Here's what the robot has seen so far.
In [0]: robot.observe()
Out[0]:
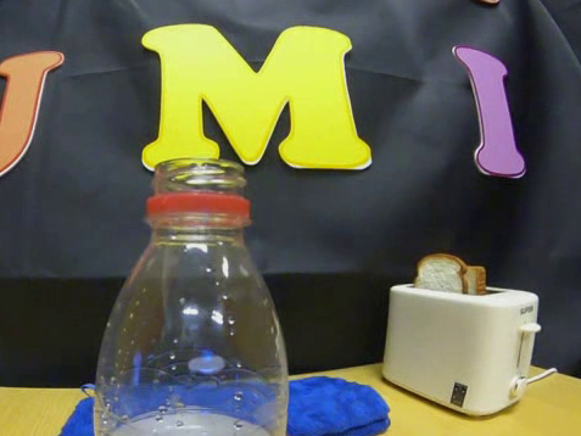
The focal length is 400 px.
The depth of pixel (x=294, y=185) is 53.9 centimetres.
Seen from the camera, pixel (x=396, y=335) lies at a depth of 48.1 centimetres.
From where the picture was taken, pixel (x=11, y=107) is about 46.5 centimetres away.
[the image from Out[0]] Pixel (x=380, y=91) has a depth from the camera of 61.6 centimetres.
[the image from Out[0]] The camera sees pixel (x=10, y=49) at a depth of 49.1 centimetres.
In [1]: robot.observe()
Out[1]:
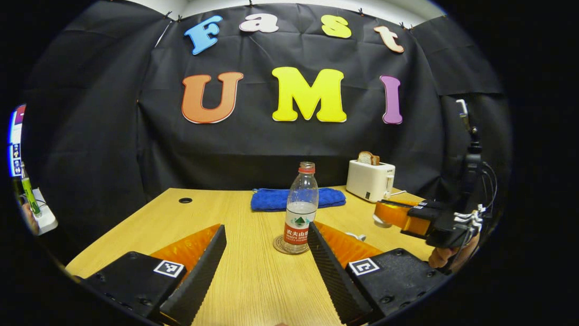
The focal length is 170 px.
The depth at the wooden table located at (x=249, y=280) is 21.2 centimetres.
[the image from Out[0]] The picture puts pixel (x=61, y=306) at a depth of 41.8 centimetres.
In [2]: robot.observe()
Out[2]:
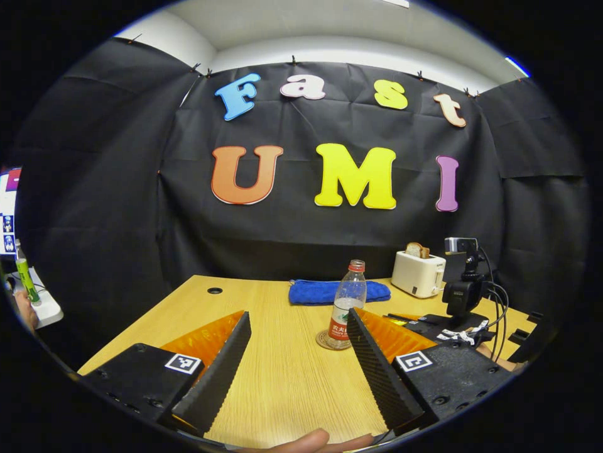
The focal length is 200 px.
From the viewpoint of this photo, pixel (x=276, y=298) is 57.9 centimetres away.
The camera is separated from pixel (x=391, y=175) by 75.7 centimetres.
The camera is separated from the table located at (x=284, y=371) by 25.6 centimetres.
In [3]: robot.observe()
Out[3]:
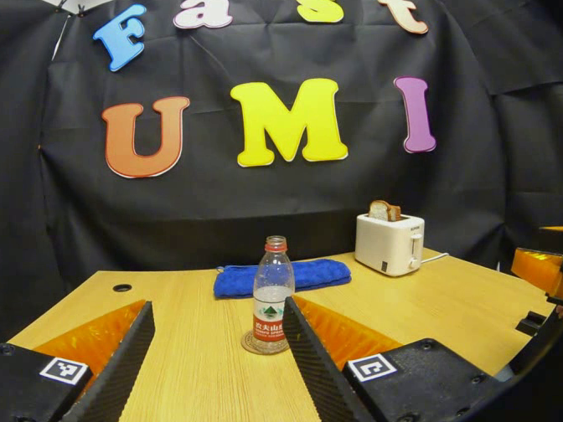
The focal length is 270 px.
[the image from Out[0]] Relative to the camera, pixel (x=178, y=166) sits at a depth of 9.8 centimetres.
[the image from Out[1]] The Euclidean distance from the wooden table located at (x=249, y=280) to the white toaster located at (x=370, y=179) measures 53.2 centimetres.
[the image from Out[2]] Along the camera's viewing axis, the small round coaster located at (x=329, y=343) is 33.8 centimetres out.
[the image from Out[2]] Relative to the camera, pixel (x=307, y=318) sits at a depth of 46.1 centimetres.
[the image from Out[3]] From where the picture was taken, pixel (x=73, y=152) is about 64.5 centimetres away.
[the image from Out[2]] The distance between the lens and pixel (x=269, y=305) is 52.8 centimetres.
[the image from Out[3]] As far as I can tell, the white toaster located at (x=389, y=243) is 62.4 centimetres from the camera.
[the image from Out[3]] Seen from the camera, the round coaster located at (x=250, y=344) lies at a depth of 38.3 centimetres.
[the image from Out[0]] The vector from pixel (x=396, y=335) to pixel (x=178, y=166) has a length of 45.9 centimetres.
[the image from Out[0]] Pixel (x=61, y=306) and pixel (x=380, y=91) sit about 60.8 centimetres from each other.
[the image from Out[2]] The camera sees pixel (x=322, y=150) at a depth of 76.0 centimetres.
